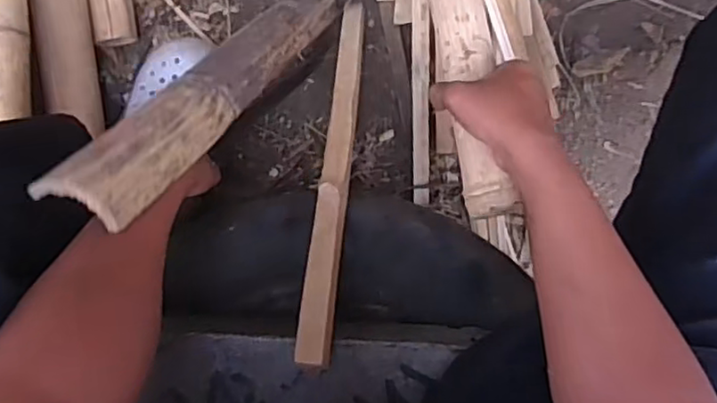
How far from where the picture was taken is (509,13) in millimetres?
777

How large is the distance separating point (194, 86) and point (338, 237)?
185 mm

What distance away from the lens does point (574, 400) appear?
43.8 cm

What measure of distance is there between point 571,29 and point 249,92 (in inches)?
17.87

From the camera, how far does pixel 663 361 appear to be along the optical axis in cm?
41.1

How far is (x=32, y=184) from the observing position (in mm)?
427

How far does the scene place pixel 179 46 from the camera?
79.2 cm

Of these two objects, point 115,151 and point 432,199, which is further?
point 432,199

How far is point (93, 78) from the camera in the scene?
769 mm

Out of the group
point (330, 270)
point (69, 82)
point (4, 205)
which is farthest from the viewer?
point (69, 82)

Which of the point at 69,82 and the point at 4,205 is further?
the point at 69,82

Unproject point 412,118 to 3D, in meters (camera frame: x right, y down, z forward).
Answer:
(0.069, -0.106, 0.834)

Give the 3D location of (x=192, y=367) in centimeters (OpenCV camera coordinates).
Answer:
(-14.0, 14.1, 54.8)

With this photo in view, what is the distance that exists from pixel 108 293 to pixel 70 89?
457 millimetres

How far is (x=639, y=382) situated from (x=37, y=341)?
13.68 inches

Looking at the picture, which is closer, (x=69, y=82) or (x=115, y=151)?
(x=115, y=151)

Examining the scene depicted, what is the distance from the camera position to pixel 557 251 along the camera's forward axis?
463mm

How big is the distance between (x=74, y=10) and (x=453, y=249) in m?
0.521

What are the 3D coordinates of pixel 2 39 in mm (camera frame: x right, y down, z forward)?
(-363, -165, 646)

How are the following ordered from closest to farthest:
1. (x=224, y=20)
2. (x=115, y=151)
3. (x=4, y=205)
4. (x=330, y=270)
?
(x=4, y=205) < (x=115, y=151) < (x=330, y=270) < (x=224, y=20)

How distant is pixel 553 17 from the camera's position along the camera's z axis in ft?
2.735

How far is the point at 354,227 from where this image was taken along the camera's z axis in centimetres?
63.4

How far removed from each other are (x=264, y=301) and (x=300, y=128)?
0.884 feet
